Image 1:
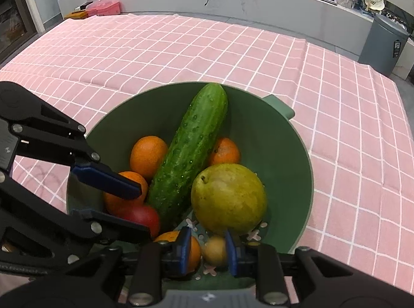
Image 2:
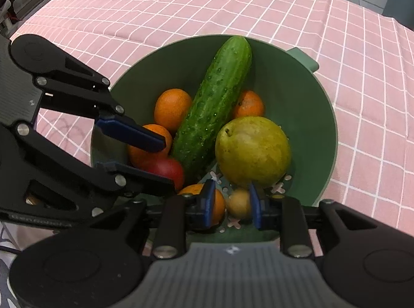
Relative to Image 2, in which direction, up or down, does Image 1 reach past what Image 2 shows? up
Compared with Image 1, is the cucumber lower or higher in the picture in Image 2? higher
